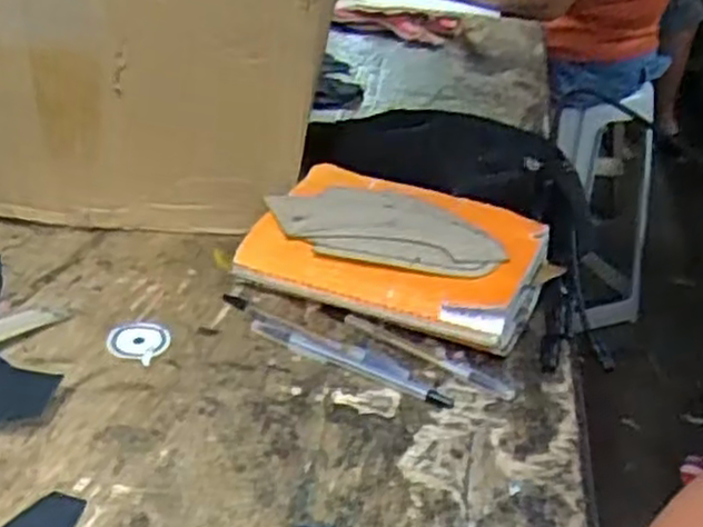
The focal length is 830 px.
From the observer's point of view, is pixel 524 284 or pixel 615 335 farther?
pixel 615 335

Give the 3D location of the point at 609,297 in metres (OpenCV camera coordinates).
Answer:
(0.591, 0.078, 1.883)

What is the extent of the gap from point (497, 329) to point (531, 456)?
3.46 inches

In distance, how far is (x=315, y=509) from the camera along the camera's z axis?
0.426m

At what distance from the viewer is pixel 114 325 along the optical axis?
0.558 meters

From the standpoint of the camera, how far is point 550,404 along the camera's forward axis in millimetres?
515

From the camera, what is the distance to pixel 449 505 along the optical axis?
436mm

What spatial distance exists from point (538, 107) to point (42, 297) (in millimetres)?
652

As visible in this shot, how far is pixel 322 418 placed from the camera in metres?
0.489

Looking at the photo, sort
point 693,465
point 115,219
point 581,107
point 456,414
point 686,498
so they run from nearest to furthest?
1. point 686,498
2. point 456,414
3. point 115,219
4. point 693,465
5. point 581,107

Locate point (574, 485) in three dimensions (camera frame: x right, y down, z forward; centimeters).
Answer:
(12.4, 12.4, 45.7)

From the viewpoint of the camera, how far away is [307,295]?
1.890ft

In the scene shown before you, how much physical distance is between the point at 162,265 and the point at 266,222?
0.287 ft

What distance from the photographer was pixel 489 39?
3.987 feet

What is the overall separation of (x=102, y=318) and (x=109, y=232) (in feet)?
0.378

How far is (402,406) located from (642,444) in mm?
1372

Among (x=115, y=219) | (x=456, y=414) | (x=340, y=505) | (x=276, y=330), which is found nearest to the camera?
(x=340, y=505)

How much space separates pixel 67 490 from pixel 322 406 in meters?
0.149

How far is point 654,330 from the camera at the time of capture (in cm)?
192.0

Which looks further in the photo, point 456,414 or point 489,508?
point 456,414

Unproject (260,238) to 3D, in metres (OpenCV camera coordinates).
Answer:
(-0.066, -0.018, 0.603)

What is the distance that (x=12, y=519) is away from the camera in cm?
41.0
